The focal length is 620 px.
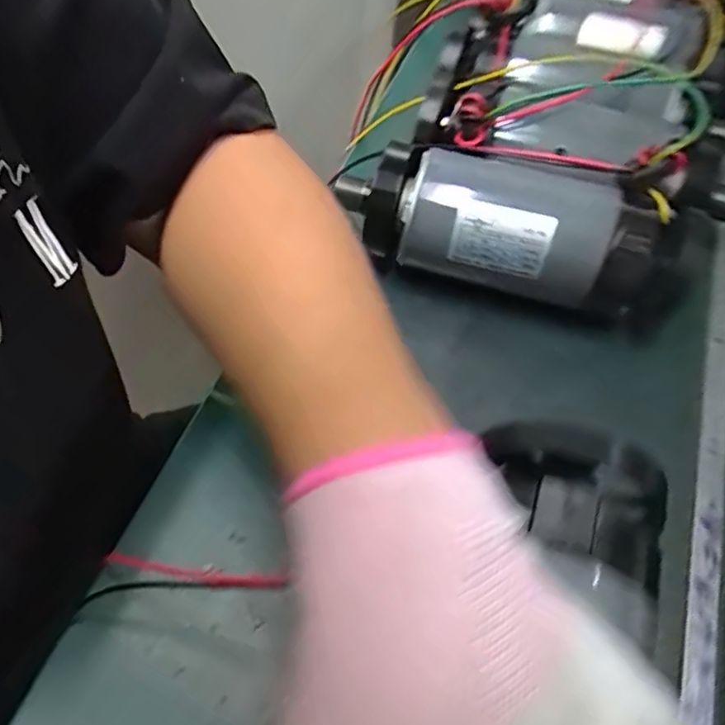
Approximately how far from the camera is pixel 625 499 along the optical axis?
0.226m

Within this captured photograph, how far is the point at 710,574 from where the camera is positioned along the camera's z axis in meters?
0.348

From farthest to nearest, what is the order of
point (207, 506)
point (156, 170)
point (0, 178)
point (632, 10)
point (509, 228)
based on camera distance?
point (632, 10) > point (509, 228) > point (207, 506) > point (156, 170) > point (0, 178)

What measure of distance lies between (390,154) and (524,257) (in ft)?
0.384

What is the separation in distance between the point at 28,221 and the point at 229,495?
0.569ft

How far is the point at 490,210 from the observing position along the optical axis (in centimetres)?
41.6

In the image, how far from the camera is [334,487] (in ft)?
0.495

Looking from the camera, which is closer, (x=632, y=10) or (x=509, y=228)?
(x=509, y=228)

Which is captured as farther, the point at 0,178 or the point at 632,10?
the point at 632,10

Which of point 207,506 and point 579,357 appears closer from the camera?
point 207,506

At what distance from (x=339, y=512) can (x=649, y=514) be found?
135 mm

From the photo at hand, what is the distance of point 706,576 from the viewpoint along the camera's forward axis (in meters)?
0.347

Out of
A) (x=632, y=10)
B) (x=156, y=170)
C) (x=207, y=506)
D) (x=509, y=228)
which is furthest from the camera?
(x=632, y=10)

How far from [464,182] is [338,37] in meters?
0.882

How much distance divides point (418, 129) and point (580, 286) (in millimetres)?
174

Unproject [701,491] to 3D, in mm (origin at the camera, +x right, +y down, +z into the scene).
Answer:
(197, 77, 373)

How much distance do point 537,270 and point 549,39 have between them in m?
0.267

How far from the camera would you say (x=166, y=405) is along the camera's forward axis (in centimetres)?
53.1

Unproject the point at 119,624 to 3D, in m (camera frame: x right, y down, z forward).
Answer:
(-0.127, 0.137, 0.303)

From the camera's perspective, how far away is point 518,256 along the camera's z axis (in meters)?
0.412

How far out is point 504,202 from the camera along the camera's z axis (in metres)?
0.417

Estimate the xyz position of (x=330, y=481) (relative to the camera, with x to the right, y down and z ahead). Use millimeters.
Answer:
(-8, 30, 151)

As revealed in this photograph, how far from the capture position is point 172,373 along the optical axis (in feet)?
1.709
